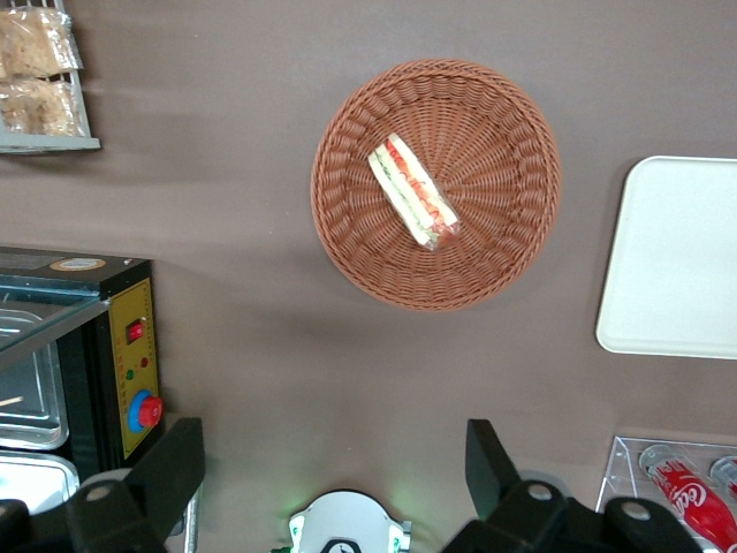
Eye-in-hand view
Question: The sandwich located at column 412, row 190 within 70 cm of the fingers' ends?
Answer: Yes.

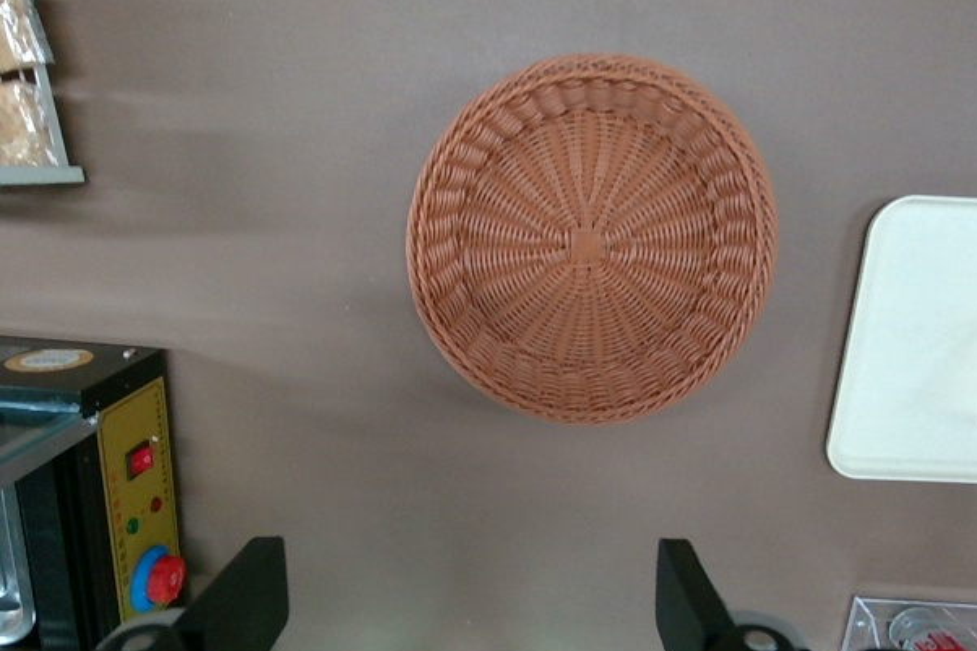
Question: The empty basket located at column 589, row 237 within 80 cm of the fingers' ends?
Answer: Yes.

